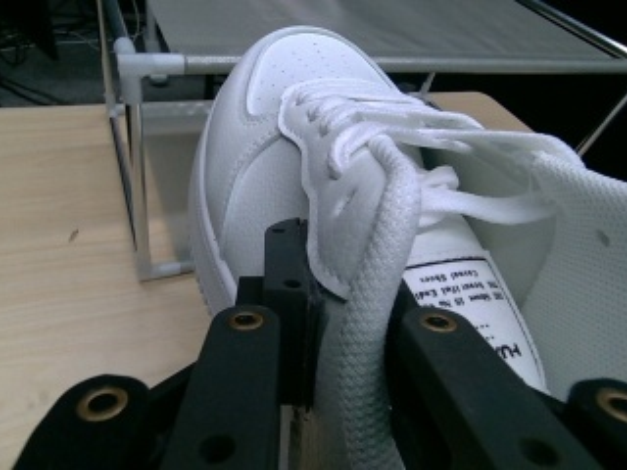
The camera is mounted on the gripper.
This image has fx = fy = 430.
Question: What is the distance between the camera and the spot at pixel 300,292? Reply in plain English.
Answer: Around 8 cm.

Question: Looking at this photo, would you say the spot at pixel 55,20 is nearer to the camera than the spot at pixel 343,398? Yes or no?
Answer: no

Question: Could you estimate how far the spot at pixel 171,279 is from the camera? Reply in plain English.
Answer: About 36 cm from the camera.

